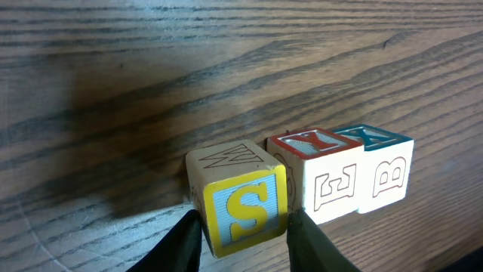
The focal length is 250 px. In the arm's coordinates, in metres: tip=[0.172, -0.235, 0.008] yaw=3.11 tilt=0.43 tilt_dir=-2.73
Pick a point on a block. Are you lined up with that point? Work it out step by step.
Block: pixel (235, 174)
Going straight down, the gripper lands at: (240, 223)
Error right in the image ≈ -0.005 m
Error up in the image ≈ 0.024 m
Image right, in the arm's axes = (cos(yaw), sin(yaw)) = (cos(3.11), sin(3.11)) = (-1.000, 0.032)
Image up, in the arm's axes = (-sin(yaw), cos(yaw)) = (-0.032, -1.000)
Move = error right * image right + error up * image up = -0.005 * (-1.000, 0.032) + 0.024 * (-0.032, -1.000) = (0.004, -0.024) m
Target = tip + move = (0.172, -0.235) + (0.004, -0.024) = (0.176, -0.259) m
Length of the move = sqrt(0.004^2 + (-0.024)^2) = 0.024 m
Lined up (within 0.02 m)? 0.024 >= 0.02, so no
